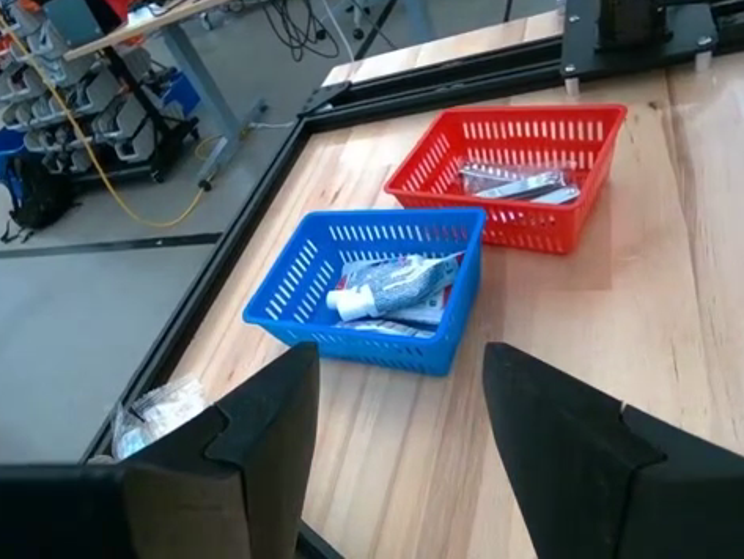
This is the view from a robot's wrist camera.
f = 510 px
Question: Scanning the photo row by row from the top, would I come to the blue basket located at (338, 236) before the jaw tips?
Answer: yes

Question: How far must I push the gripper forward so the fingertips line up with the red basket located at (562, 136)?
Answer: approximately 0.320 m

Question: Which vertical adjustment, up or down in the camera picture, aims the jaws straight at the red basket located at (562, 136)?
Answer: up

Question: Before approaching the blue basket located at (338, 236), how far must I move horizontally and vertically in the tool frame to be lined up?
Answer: 0.027 m left; 0.054 m down

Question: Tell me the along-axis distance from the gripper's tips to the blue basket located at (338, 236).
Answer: approximately 0.309 m

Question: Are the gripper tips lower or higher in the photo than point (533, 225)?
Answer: lower

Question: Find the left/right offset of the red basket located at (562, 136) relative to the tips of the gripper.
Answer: 0.150 m right

